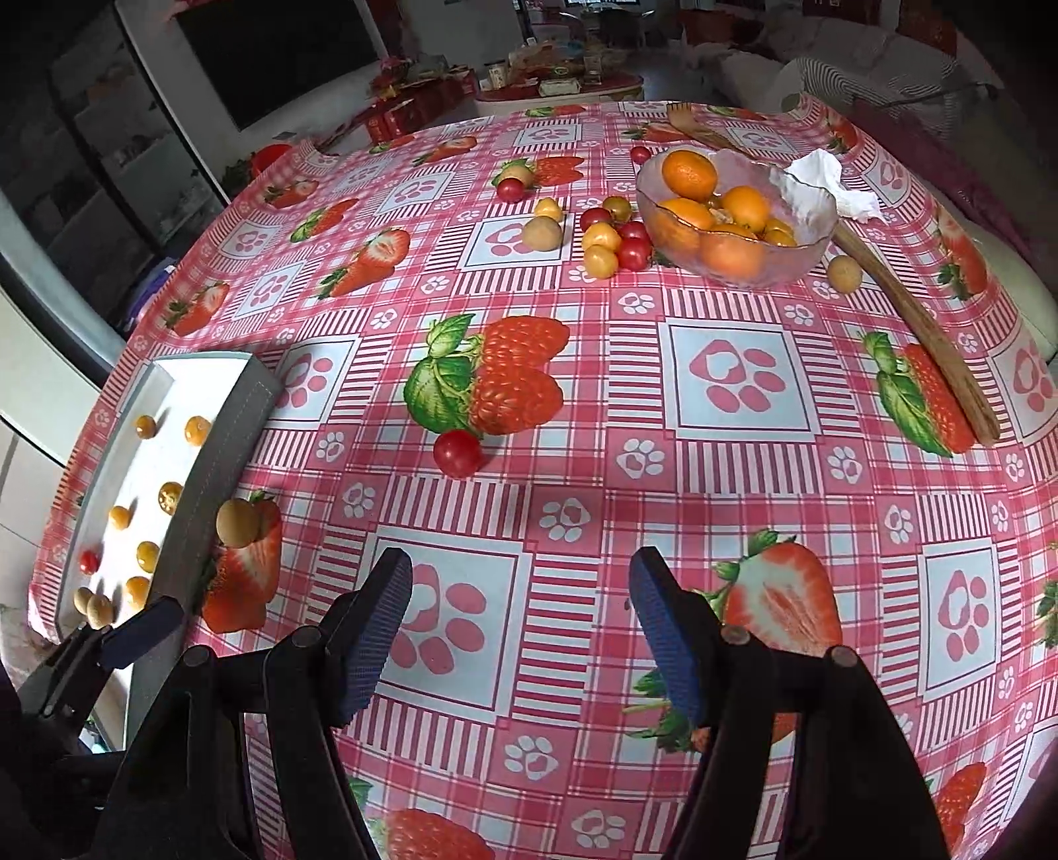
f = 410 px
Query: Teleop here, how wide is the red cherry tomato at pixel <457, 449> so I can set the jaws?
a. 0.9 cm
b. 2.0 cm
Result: b
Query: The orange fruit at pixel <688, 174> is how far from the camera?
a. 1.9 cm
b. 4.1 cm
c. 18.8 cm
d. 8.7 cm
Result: c
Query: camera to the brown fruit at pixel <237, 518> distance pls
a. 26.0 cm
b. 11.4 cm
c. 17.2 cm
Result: c
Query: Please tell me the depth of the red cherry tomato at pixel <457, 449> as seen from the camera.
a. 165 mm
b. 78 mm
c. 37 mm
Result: a
